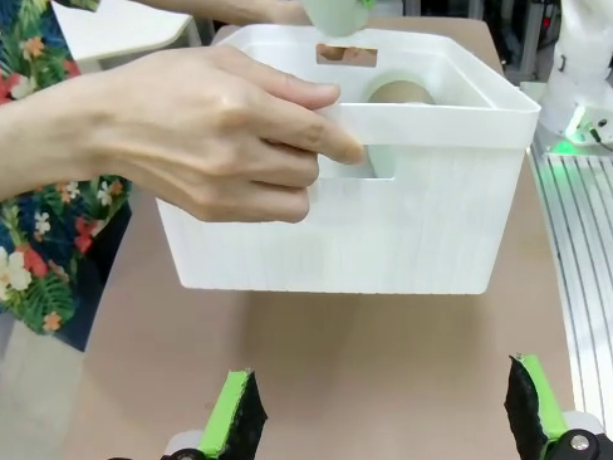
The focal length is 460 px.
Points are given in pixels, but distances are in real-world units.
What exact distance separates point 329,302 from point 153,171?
365 mm

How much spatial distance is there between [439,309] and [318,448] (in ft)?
0.690

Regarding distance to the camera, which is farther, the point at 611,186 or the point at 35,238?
the point at 611,186

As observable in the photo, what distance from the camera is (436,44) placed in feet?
1.611

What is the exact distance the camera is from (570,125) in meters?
0.796

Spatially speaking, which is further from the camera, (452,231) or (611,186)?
(611,186)

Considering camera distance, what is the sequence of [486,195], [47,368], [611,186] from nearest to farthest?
[486,195] → [611,186] → [47,368]

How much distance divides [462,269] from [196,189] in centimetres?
21.4

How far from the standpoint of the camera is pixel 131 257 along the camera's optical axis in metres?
0.623

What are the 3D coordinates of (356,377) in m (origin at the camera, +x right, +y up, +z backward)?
(0.053, -0.161, -0.479)

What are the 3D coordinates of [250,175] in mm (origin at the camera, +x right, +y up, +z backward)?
(-26, 25, -207)

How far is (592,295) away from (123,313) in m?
0.702

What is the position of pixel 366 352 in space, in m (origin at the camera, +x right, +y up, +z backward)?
(0.066, -0.137, -0.495)

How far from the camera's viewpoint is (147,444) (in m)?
0.459

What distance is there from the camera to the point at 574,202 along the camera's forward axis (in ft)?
2.411

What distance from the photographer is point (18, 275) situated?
0.527m

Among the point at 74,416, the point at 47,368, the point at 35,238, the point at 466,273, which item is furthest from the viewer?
the point at 47,368

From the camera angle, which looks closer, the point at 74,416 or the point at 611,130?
the point at 74,416

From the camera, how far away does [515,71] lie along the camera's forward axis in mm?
1984

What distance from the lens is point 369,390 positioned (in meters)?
0.468

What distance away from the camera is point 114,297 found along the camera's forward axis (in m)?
0.585

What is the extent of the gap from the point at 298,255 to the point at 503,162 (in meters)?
0.155

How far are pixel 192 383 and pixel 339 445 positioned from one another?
0.600ft
